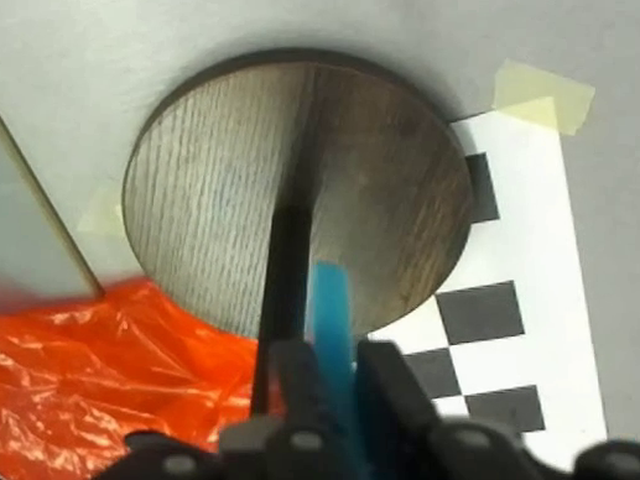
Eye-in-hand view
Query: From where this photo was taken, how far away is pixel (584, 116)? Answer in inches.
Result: 16.8 inches
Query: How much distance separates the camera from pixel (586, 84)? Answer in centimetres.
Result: 41.8 centimetres
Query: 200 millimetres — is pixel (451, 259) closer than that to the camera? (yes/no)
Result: no
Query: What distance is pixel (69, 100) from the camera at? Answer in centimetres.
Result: 42.3 centimetres
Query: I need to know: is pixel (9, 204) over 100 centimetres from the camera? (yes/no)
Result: no
